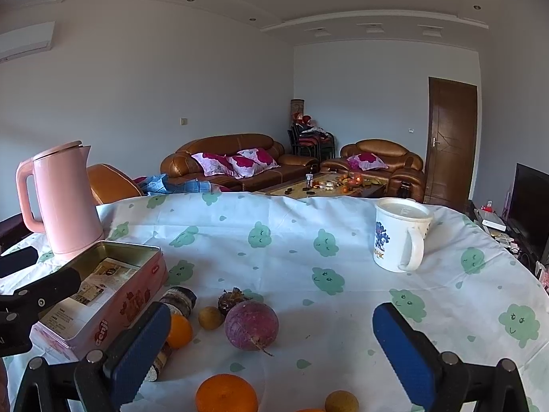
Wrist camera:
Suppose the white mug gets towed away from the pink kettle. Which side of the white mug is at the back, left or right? Left
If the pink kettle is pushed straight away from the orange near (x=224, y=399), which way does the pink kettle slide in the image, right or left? Left
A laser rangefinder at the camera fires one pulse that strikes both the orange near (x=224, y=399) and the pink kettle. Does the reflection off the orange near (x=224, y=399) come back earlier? Yes
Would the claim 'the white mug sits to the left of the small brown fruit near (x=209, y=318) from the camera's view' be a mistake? Yes
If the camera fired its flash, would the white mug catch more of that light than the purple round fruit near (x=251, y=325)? No
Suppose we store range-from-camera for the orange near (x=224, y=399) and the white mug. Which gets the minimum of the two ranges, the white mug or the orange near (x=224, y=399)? The orange
